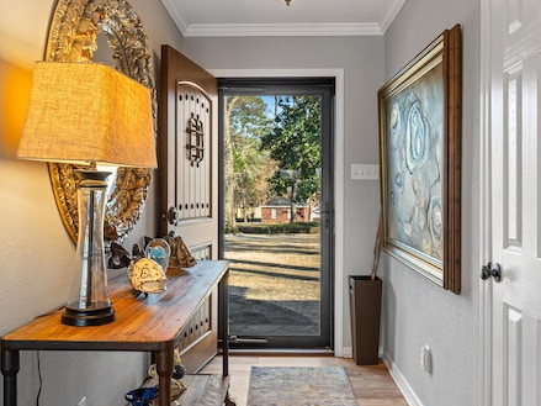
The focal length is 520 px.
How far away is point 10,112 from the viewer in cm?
149

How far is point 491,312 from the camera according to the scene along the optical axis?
1.93 m

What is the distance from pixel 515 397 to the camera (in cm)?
173

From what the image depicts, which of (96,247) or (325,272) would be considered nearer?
(96,247)

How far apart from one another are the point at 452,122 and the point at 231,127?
2.20m

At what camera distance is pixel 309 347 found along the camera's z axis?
4.18 metres

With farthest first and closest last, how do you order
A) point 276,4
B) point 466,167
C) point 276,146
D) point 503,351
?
point 276,146 > point 276,4 > point 466,167 > point 503,351

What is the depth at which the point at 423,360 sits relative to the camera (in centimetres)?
282

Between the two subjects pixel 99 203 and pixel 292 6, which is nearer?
pixel 99 203

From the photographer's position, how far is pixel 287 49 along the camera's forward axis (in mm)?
3958

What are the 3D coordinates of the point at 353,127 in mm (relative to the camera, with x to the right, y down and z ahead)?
(624, -569, 3940)

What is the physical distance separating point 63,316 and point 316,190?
2.84m

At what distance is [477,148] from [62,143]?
153 centimetres

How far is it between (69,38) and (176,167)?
145 centimetres

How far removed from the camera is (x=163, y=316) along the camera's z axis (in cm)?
163

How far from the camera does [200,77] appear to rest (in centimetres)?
353

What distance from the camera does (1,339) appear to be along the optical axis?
1423 millimetres

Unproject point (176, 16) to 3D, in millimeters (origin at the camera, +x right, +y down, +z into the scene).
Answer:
(-646, -1284, 3577)

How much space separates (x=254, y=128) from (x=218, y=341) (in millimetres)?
1694

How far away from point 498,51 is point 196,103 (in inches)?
83.6

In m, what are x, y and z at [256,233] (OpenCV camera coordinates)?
(-0.11, 0.24, 4.17)

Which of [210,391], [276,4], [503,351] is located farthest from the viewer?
[276,4]

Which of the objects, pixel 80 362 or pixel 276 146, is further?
pixel 276 146
